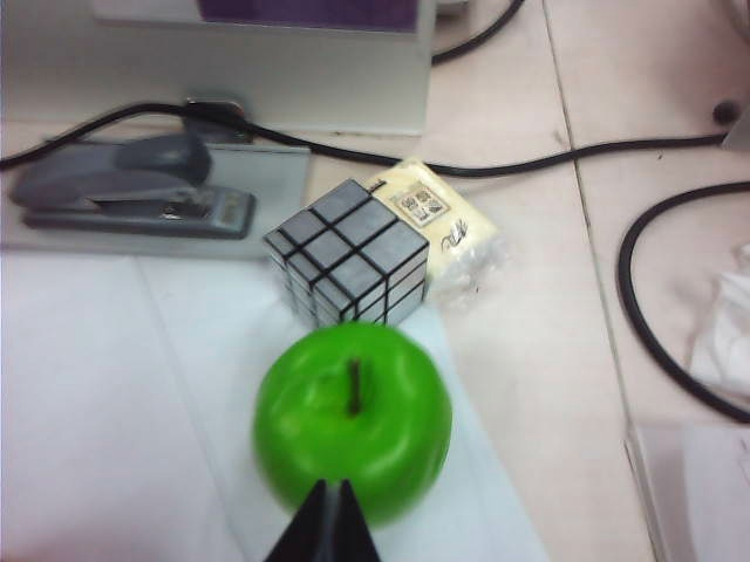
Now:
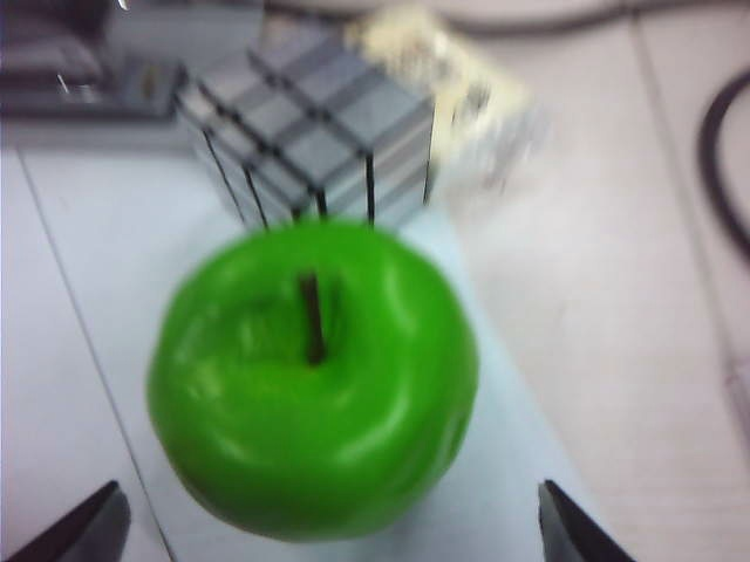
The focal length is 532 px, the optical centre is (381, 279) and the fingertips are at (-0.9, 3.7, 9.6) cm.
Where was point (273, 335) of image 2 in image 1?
[329, 397]
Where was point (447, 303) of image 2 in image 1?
[433, 379]
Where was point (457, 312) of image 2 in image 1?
[439, 384]
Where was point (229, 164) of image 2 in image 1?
[297, 281]
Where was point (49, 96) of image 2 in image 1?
[160, 218]
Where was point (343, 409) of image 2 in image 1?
[371, 441]
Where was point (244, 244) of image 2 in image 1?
[314, 338]
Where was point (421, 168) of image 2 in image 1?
[420, 281]
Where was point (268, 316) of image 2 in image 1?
[327, 385]
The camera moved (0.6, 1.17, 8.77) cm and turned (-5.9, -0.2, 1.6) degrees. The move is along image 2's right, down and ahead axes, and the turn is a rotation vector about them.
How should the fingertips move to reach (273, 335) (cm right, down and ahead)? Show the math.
Same point in image 1: (329, 397)
Lens distortion: small
Corrected for the turn = (329, 397) rotated by (5.9, 0.2, -1.6) degrees = (334, 342)
Shift in x = 334 - 273 = 61 px
Pixels from centre = 334 - 381 = -47 px
Depth = (focal length * move right - pixels from centre * move ahead) / shift = (532 * 0.6 - (-47) * 8.77) / 61 = (319.2 - (-412.19)) / 61 = 731.39 / 61 = 12.0 cm
Right of the camera = (x - centre x) * depth / focal length = (273 - 381) * 12.0 / 532 = -2.4 cm
Down from the camera = (y - centre y) * depth / focal length = (335 - 279) * 12.0 / 532 = 1.3 cm
Offset = (right, down, depth) - fingertips = (-2.4, 1.3, 12.0) - (-0.9, 3.7, 9.6) = (-1.5, -2.4, 2.4) cm
Between the fingers? no
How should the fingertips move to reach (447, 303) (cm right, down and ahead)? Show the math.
Same point in image 1: (433, 379)
Lens distortion: small
Corrected for the turn = (433, 379) rotated by (5.9, 0.2, -1.6) degrees = (436, 322)
Shift in y = 322 - 303 = 19 px
Pixels from centre = 322 - 279 = 43 px
Depth = (focal length * move down - pixels from centre * move ahead) / shift = (532 * 1.17 - 43 * 8.77) / 19 = (622.44 - 377.11) / 19 = 245.33 / 19 = 12.9 cm
Right of the camera = (x - centre x) * depth / focal length = (447 - 381) * 12.9 / 532 = 1.6 cm
Down from the camera = (y - centre y) * depth / focal length = (303 - 279) * 12.9 / 532 = 0.6 cm
Offset = (right, down, depth) - fingertips = (1.6, 0.6, 12.9) - (-0.9, 3.7, 9.6) = (2.5, -3.1, 3.3) cm
Between the fingers? no
